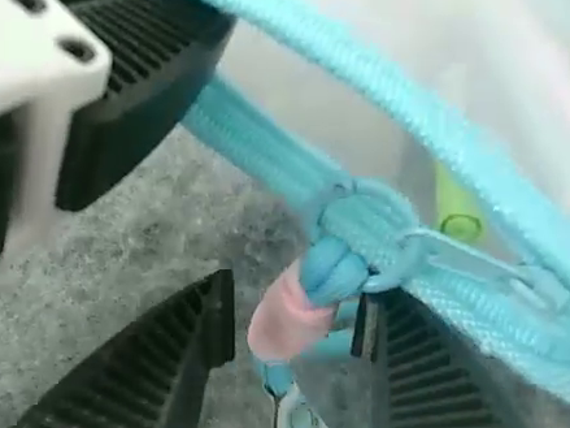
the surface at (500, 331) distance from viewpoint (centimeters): 11
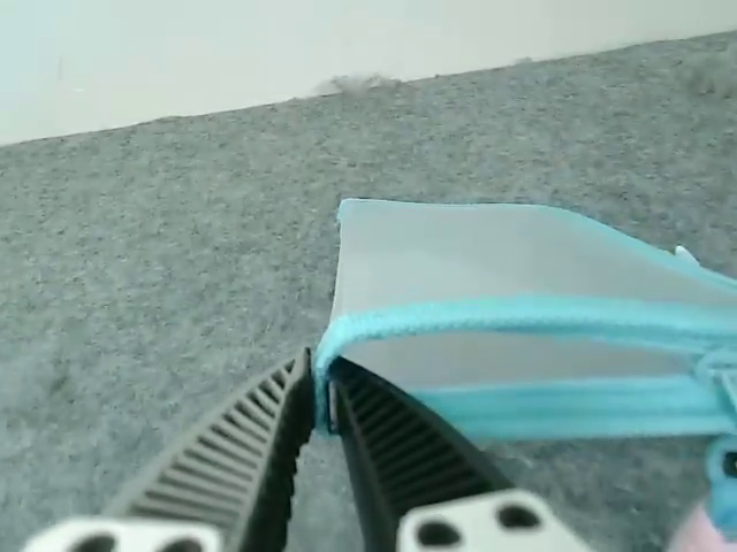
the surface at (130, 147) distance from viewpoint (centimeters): 39
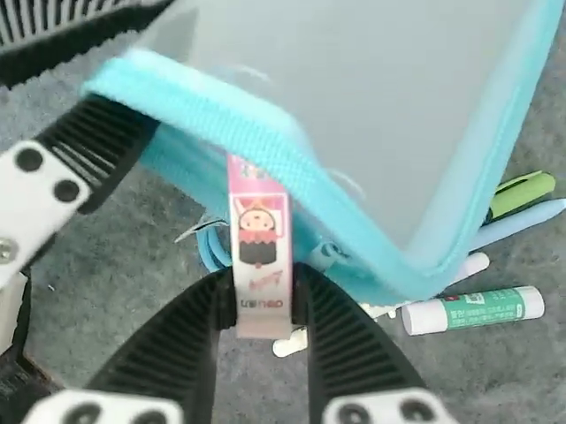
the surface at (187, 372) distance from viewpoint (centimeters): 8
